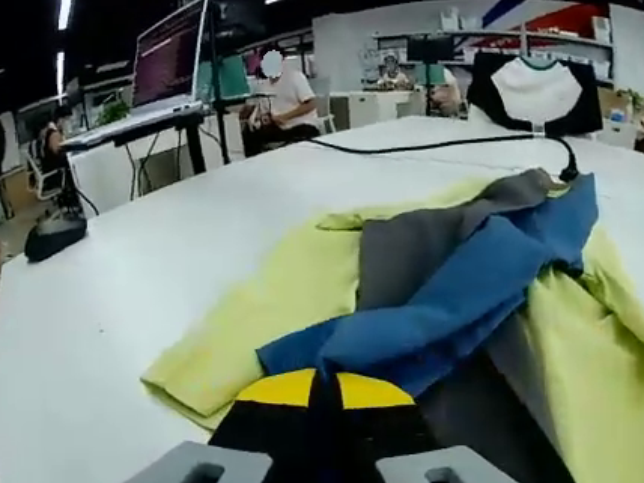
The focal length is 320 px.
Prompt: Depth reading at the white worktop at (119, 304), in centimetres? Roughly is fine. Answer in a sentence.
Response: The range from the camera to the white worktop at (119, 304) is 20 centimeters.

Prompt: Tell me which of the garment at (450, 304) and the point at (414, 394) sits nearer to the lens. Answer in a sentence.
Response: The garment at (450, 304) and the point at (414, 394) differ in depth, and the closer of them is the point at (414, 394).

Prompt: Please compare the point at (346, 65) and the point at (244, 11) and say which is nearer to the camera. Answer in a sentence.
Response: In the comparison between the point at (346, 65) and the point at (244, 11), the closer to the camera is the point at (244, 11).

